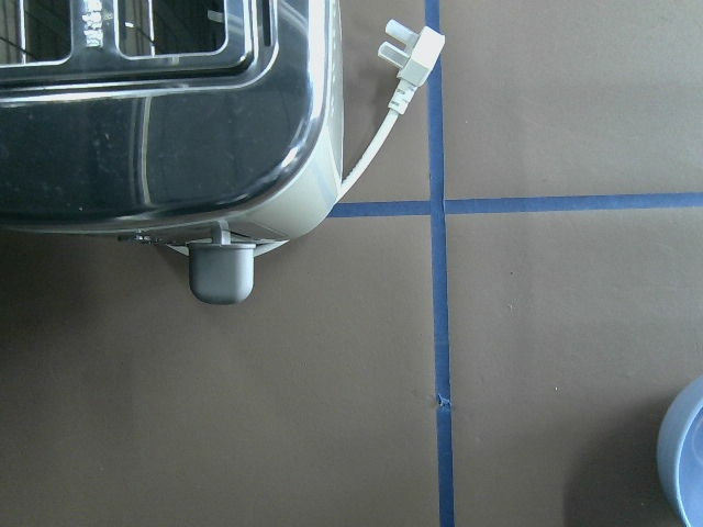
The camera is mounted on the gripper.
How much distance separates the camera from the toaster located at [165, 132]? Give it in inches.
Approx. 6.6 in.

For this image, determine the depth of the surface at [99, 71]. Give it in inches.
Approx. 6.7 in.

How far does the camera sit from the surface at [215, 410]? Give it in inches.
Approx. 13.8 in.

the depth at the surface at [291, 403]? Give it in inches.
Approx. 13.8 in.

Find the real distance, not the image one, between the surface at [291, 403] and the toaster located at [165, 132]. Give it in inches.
Approx. 9.0 in.

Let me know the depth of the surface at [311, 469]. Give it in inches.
Approx. 13.8 in.

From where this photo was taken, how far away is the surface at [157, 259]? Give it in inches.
Approx. 13.9 in.

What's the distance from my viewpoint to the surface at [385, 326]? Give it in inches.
Approx. 13.8 in.

